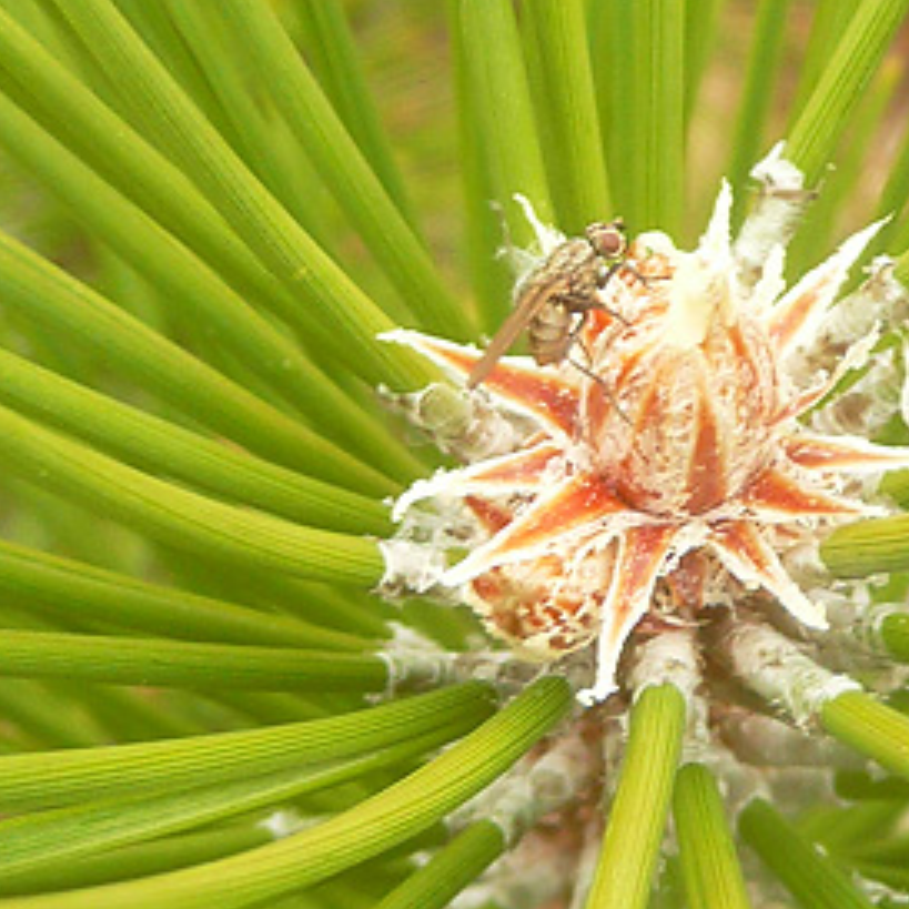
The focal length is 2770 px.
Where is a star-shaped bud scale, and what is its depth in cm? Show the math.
Pixel: (670, 447)
Endpoints: (437, 594), (897, 288)
Apparent span = √((897 - 437)² + (594 - 288)²) = 552 px
Physical span ≈ 1.4 cm
Depth = focal length · physical span / apparent span = 2770 · 1.4 / 552 = 7.0 cm
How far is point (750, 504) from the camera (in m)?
0.071
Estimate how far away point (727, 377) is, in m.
0.068
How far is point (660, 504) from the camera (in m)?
0.070
